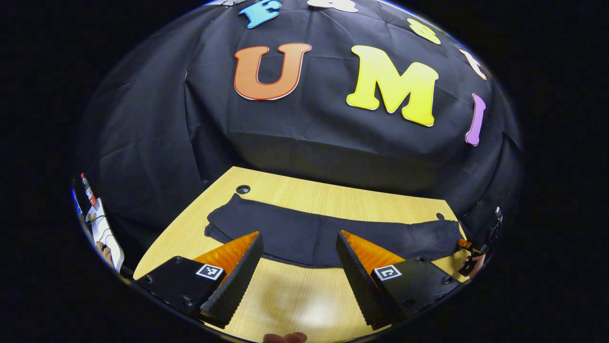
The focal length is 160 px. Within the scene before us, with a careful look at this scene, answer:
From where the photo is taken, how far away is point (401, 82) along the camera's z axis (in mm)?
362

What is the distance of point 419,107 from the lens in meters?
0.395

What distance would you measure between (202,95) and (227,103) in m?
0.160

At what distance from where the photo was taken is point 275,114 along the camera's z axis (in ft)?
1.693

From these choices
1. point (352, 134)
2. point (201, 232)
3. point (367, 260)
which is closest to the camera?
point (367, 260)

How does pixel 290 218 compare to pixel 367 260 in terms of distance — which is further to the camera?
pixel 290 218

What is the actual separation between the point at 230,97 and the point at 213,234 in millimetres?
584

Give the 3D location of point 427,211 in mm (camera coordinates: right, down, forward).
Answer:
(551, 183, 496)

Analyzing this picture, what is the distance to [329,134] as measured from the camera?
0.518 m

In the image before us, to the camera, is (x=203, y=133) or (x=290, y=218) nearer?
(x=290, y=218)

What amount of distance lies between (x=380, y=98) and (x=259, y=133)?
0.481m

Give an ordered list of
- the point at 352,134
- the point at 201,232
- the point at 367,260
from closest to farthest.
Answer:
the point at 367,260
the point at 201,232
the point at 352,134

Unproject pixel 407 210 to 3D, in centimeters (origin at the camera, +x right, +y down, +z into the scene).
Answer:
(42.7, 16.6, 50.4)

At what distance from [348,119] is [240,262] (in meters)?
0.529

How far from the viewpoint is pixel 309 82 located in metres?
0.440

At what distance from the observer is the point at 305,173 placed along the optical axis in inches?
24.88

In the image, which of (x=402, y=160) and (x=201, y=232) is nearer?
(x=201, y=232)

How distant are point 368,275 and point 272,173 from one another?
62.5 cm

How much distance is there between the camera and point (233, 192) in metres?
0.531

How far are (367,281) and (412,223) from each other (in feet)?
1.798

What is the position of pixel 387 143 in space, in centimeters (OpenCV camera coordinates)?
(31.3, -13.5, 49.5)

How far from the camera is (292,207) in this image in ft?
1.627

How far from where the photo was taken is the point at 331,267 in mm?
307
